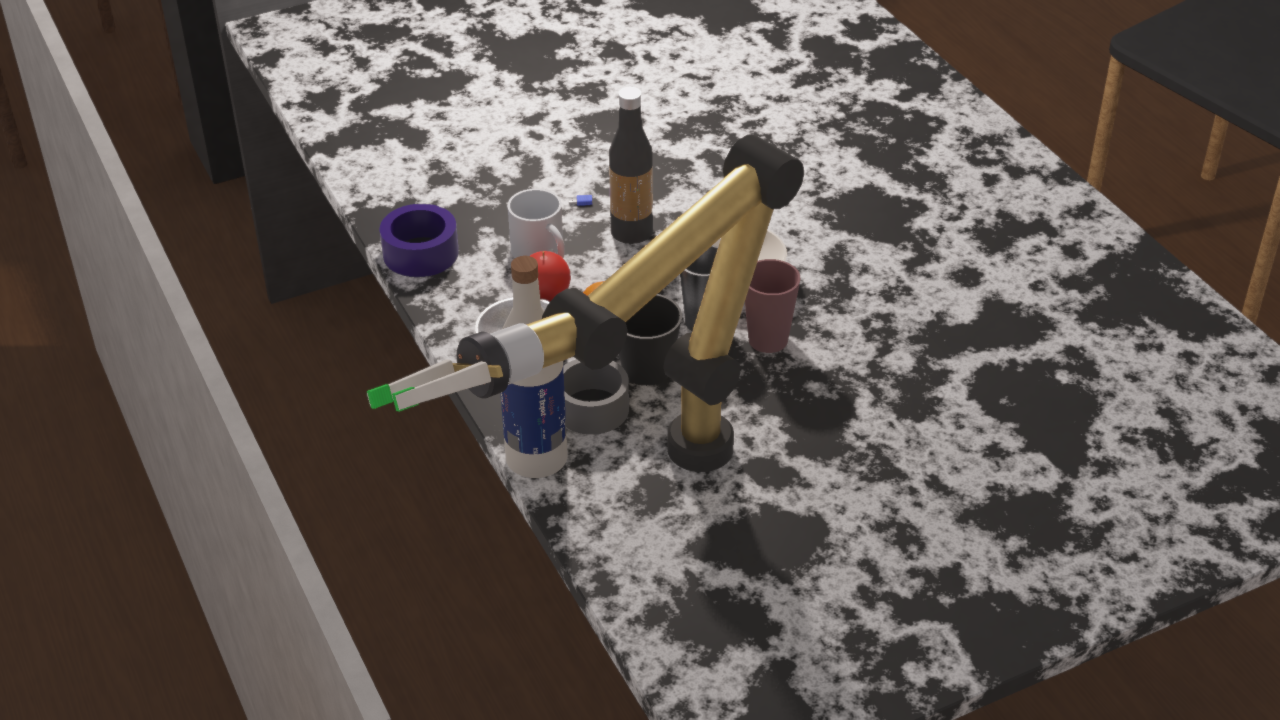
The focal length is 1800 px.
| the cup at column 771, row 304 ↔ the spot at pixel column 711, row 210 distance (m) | 0.36 |
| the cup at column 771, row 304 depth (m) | 2.28 |
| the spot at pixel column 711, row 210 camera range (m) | 1.95 |
